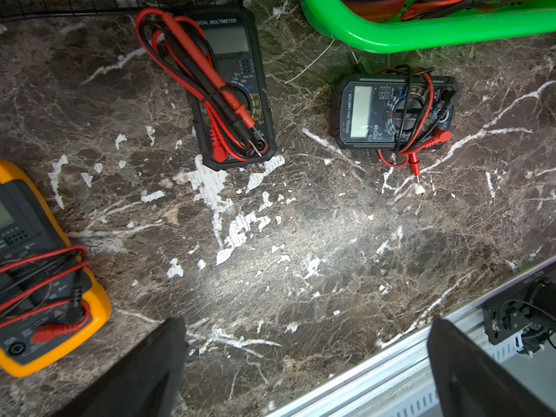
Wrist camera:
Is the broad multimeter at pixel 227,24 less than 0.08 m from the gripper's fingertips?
No
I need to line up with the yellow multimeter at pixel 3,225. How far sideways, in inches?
left: 8.3
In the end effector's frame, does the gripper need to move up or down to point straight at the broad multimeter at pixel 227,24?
up
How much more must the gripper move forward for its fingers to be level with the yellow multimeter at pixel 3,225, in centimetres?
8.5
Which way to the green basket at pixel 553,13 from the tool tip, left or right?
right
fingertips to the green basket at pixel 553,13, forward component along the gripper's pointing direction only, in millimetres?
179
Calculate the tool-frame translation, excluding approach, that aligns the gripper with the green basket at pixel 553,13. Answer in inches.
right: 7.8 / up: 4.4
